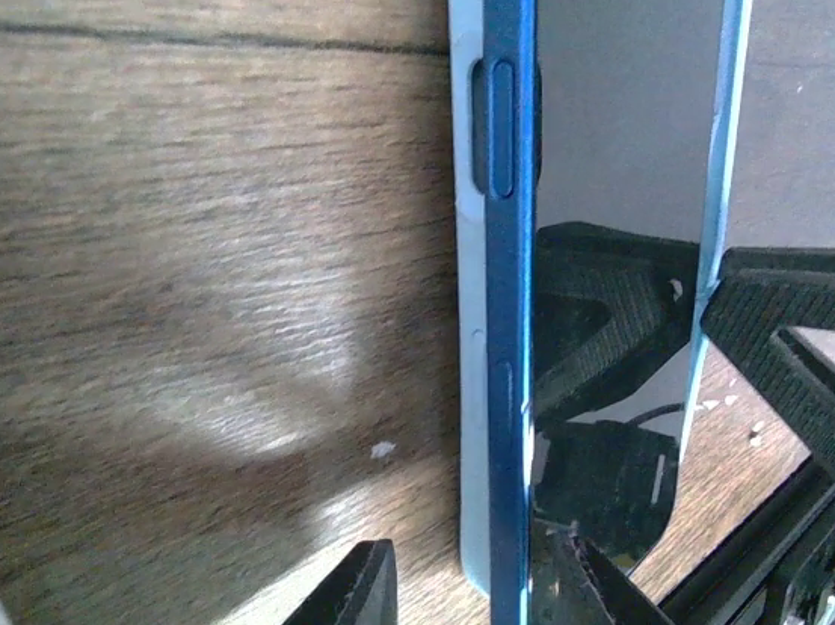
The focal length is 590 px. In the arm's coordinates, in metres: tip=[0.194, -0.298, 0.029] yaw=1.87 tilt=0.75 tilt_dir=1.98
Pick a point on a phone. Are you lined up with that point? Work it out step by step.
Phone: at (597, 97)
Spot straight below the gripper: (391, 512)
Error right in the image: about 0.034 m
Error up in the image: about 0.071 m
Image right, in the arm's axes = (cos(yaw), sin(yaw)) = (cos(1.87), sin(1.87)) = (-0.295, 0.956)
Image up, in the arm's axes = (-sin(yaw), cos(yaw)) = (-0.956, -0.295)
Move = error right * image right + error up * image up = 0.034 * (-0.295, 0.956) + 0.071 * (-0.956, -0.295) = (-0.078, 0.012) m
Target = tip + move = (0.194, -0.298) + (-0.078, 0.012) = (0.116, -0.286) m
Distance to move = sqrt((-0.078)^2 + 0.012^2) = 0.079 m
Lined up (within 0.02 m)? 0.079 >= 0.02, so no
